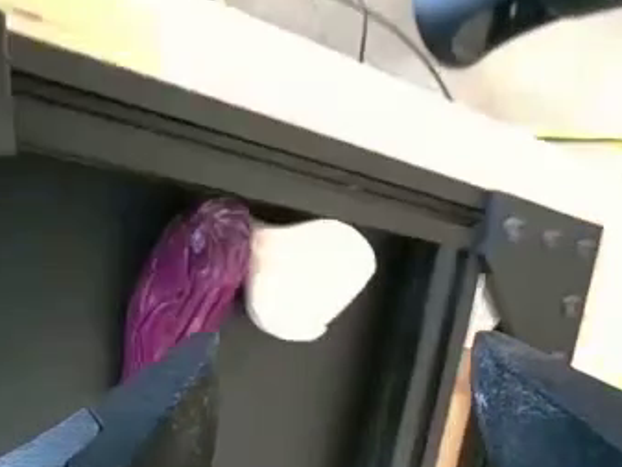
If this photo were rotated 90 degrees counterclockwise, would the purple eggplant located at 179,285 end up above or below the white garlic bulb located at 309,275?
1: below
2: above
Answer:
1
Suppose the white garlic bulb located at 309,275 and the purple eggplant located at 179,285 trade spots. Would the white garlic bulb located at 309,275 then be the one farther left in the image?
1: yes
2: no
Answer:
1
